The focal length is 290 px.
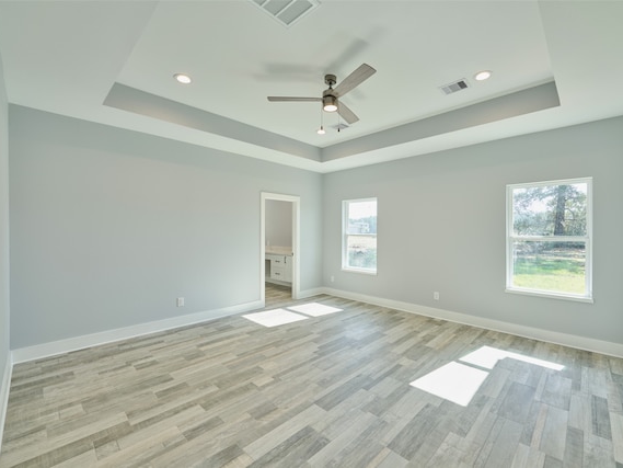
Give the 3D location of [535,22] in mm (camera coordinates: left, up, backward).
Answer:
(-1695, 1590, -2085)

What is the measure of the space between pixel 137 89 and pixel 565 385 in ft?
17.5

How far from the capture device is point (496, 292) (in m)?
4.01

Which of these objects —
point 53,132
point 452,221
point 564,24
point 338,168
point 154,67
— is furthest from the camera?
point 338,168

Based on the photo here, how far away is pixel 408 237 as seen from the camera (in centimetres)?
500

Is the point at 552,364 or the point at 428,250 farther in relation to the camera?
the point at 428,250

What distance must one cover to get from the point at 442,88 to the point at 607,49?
53.5 inches

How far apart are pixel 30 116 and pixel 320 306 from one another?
467 cm

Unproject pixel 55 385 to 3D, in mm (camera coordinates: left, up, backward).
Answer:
(2337, -1387, -2780)

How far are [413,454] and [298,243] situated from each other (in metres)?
4.47

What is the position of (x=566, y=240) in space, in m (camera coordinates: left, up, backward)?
(-3.22, -0.08, -3.46)

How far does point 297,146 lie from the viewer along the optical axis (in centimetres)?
511

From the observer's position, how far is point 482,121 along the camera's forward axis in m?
3.44

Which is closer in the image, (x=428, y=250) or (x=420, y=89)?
(x=420, y=89)

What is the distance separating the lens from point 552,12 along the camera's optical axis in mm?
1688

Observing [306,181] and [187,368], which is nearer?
[187,368]

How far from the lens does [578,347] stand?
3347 millimetres

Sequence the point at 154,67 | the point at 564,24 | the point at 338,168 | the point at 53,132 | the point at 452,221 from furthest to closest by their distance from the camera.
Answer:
the point at 338,168, the point at 452,221, the point at 53,132, the point at 154,67, the point at 564,24

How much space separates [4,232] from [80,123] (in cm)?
153

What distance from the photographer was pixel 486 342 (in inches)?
141

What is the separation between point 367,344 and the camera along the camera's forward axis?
11.8ft

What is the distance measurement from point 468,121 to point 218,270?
423cm

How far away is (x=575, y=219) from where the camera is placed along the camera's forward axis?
343 centimetres
